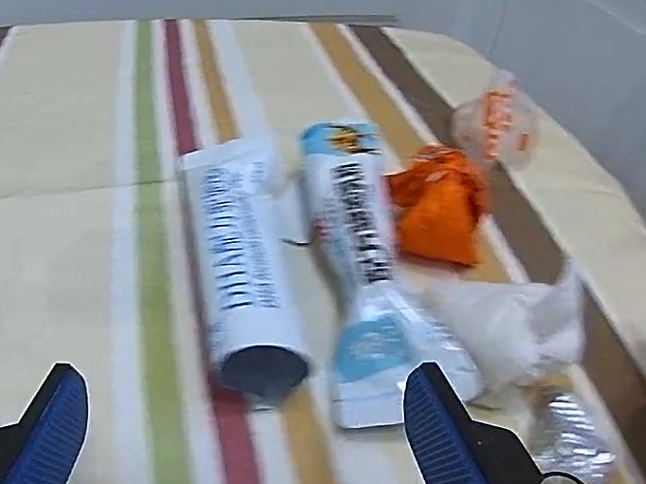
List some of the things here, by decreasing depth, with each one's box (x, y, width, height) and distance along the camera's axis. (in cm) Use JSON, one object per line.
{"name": "crumpled orange wrapper", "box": [388, 145, 101, 123], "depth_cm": 21.3}
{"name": "blue white plastic wrapper", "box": [301, 123, 181, 306], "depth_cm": 17.9}
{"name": "crumpled white tissue", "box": [425, 260, 159, 148], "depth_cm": 16.5}
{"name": "blue white plastic wrapper", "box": [177, 139, 133, 267], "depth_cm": 15.9}

